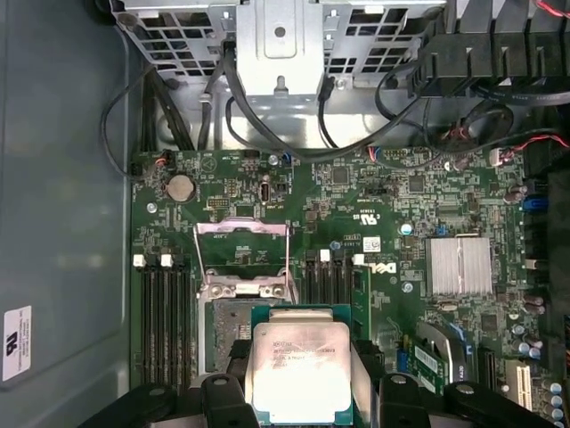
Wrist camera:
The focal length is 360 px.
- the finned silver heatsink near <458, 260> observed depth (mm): 256
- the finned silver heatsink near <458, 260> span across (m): 0.046
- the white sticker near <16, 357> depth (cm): 15.9
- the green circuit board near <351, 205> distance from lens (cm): 27.1
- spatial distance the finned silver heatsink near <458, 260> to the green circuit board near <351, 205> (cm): 8.7
